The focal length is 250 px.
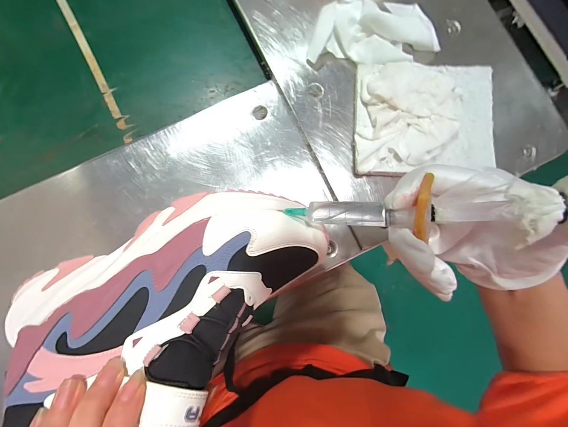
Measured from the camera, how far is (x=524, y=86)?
0.975 ft

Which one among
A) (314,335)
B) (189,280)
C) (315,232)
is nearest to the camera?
(189,280)

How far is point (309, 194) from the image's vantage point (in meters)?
0.293

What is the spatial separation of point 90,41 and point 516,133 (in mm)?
575

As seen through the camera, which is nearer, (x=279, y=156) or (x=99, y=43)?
(x=279, y=156)

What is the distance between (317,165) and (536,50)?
1.541 meters

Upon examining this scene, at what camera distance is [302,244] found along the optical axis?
19.7 cm

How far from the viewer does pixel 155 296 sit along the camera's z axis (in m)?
0.176

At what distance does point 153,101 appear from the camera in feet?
1.109

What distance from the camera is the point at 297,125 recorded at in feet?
0.984

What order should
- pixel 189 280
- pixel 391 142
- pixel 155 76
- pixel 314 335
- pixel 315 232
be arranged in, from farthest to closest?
1. pixel 314 335
2. pixel 155 76
3. pixel 391 142
4. pixel 315 232
5. pixel 189 280

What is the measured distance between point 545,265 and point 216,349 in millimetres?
236

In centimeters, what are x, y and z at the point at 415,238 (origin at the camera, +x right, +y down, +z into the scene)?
(7.9, 1.5, 14.8)

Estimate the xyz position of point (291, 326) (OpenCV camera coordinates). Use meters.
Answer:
(0.013, 0.189, 0.416)

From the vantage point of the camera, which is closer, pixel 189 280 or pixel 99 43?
pixel 189 280

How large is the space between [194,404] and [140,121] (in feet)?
1.078

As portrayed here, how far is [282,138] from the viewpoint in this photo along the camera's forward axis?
0.973 ft

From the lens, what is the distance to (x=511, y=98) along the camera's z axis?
0.305 metres

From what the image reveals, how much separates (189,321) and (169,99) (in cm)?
29.9

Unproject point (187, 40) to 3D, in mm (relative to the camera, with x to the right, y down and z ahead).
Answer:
(-138, -248, 355)

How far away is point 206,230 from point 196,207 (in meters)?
0.024

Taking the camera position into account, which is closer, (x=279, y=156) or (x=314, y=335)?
(x=279, y=156)

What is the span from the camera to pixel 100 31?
1.151 feet
